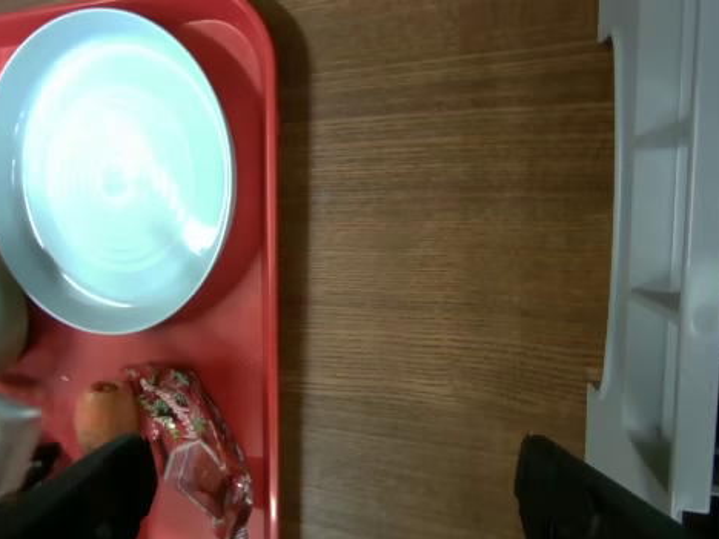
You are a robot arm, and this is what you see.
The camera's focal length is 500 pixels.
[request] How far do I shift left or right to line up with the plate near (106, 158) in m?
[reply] Relative to the jaws, the side-to-side position of the plate near (106, 158) is 0.140 metres left.
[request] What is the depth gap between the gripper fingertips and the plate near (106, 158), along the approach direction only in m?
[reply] Along where the gripper points, the separation between its tips and the plate near (106, 158) is 0.234 metres.
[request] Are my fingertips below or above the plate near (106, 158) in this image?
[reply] The fingertips appear below the plate near (106, 158) in the image.
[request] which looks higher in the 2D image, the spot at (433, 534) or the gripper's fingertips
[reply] In the 2D image, the gripper's fingertips appear higher than the spot at (433, 534).
